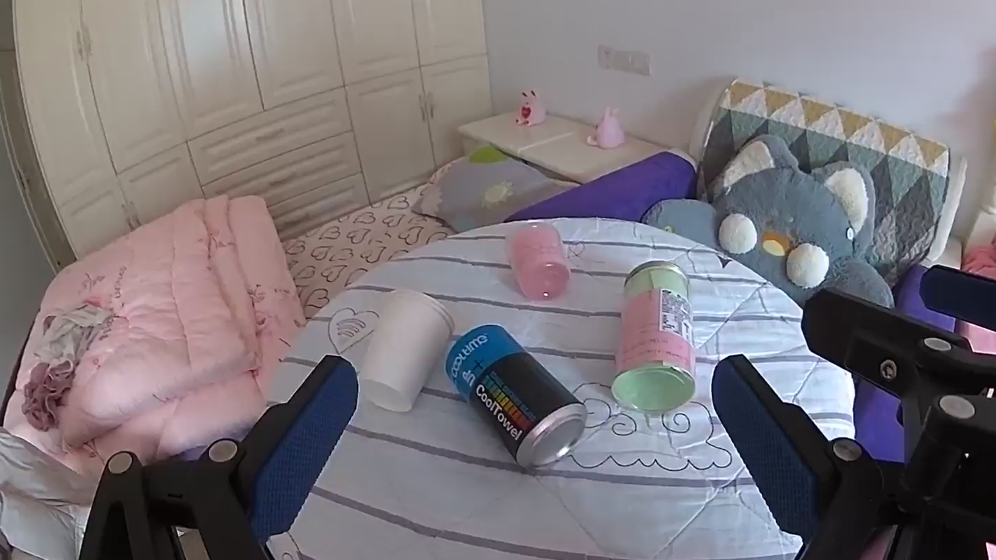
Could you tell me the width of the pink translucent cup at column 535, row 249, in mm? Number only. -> 58
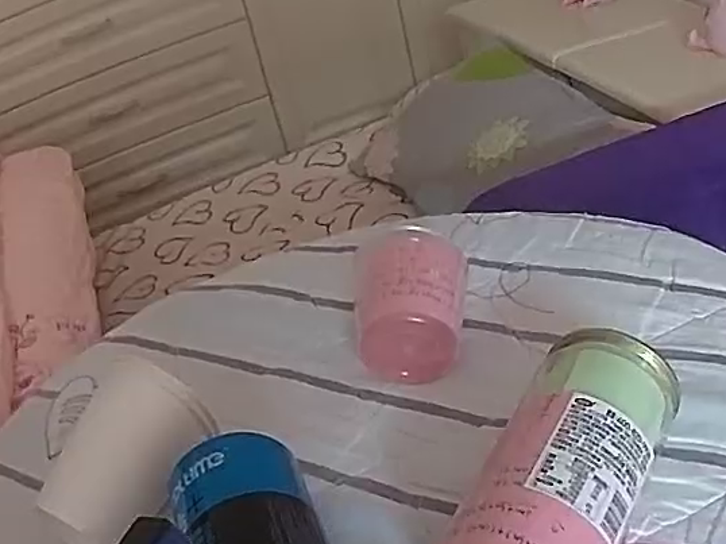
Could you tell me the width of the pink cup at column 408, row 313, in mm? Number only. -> 58
